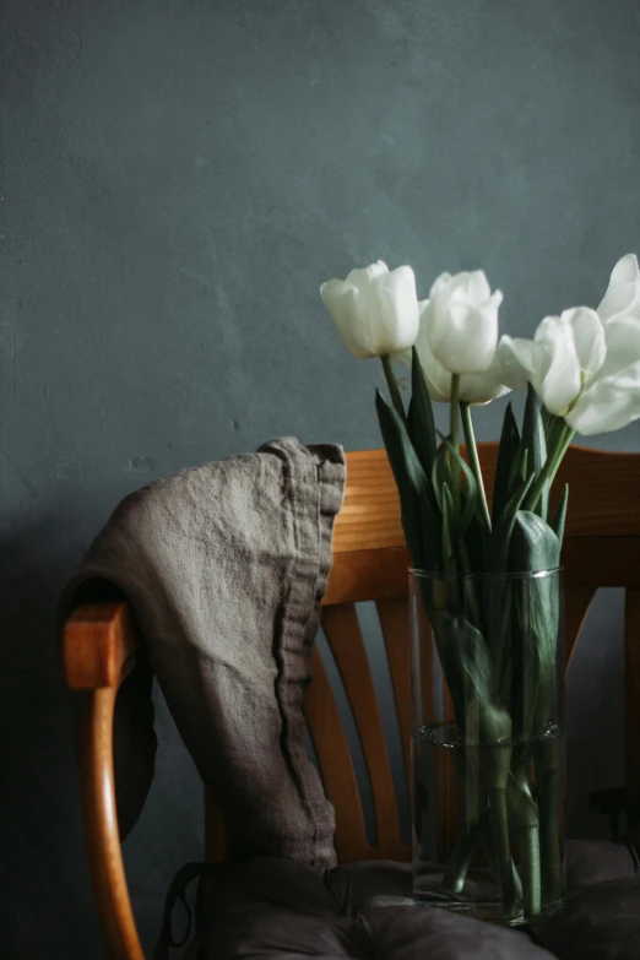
Tell me the width of the clear glass vase @ (x=488, y=744) in the real world.
a: 106 mm
b: 157 mm
a: 106 mm

how long the vase rim @ (x=489, y=574) is?
a: 110 mm
b: 27 mm
c: 223 mm
d: 55 mm
a: 110 mm

How long would the clear glass vase @ (x=488, y=744) be if I held it up to a ruler?
a: 535 mm
b: 244 mm
b: 244 mm

